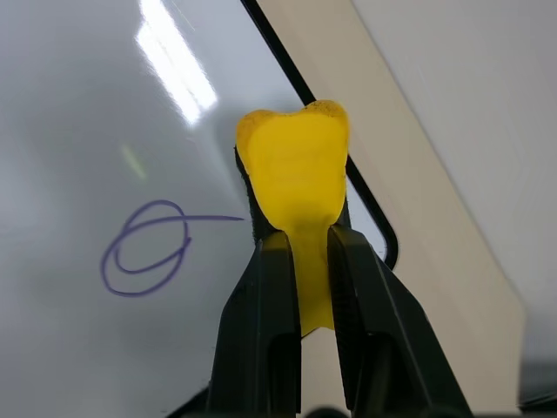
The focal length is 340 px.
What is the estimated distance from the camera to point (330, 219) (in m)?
0.104

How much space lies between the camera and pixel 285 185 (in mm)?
106

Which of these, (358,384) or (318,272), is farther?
(318,272)

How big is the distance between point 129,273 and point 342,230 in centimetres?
8.6

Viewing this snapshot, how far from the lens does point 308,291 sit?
0.315ft

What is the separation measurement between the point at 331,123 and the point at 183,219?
2.71 inches

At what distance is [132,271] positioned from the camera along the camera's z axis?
0.132 meters

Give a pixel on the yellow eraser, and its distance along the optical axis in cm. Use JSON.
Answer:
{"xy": [296, 174], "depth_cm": 10.7}

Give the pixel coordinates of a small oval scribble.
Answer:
(145, 248)

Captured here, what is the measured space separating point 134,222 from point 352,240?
0.088 metres

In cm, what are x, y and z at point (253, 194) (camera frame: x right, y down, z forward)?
(-0.7, -0.5, 11.1)

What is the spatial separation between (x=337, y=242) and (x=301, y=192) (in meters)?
0.025

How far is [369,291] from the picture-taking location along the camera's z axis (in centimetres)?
6.9

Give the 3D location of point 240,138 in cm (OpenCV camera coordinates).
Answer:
(-1.1, -2.3, 11.5)

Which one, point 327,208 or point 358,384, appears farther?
point 327,208

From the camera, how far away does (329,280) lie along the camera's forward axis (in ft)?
0.315

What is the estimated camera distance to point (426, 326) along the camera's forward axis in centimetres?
6.4

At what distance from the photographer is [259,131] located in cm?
11.2

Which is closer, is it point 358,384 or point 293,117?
point 358,384
